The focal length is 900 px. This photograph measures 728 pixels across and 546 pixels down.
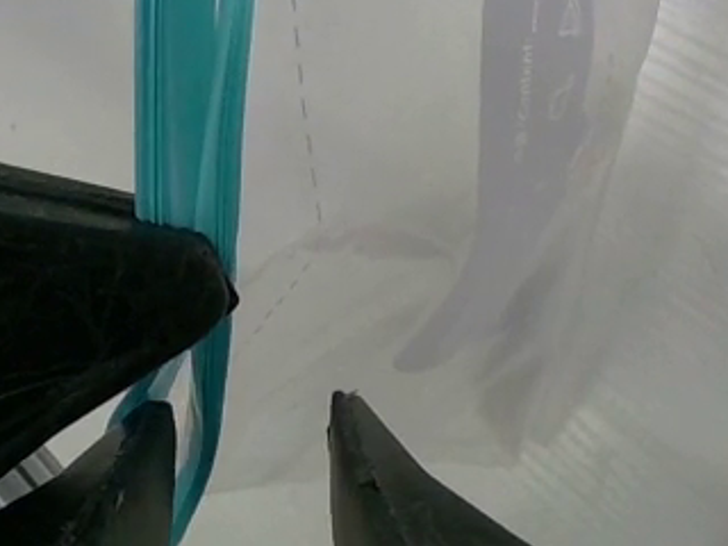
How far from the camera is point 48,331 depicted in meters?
0.10

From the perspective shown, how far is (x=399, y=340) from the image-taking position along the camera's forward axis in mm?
308

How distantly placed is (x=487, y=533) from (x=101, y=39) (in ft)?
1.08

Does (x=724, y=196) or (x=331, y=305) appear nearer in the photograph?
(x=724, y=196)

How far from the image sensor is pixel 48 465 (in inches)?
14.96

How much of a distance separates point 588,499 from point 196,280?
0.656 ft

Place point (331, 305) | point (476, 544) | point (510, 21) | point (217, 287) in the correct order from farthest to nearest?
1. point (331, 305)
2. point (510, 21)
3. point (217, 287)
4. point (476, 544)

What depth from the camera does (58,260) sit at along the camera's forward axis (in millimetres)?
102

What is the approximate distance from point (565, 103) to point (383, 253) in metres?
0.08

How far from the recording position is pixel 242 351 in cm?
33.9

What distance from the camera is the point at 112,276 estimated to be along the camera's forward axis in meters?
0.11

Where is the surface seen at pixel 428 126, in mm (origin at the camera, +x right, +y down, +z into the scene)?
(21, -48, 302)

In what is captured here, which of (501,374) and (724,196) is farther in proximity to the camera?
(501,374)

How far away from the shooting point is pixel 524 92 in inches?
11.31

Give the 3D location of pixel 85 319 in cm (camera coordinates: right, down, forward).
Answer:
(-3.4, 0.6, 10.7)

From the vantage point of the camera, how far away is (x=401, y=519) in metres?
0.09

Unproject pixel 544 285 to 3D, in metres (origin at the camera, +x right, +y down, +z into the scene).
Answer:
(0.055, 0.004, 0.285)

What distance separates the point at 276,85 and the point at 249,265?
2.64 inches

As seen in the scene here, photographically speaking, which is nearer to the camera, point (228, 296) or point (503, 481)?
point (228, 296)

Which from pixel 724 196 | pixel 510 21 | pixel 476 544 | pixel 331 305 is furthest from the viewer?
pixel 331 305

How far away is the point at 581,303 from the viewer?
0.28 meters

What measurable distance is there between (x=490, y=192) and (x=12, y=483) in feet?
0.79

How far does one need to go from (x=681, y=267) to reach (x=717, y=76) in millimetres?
54
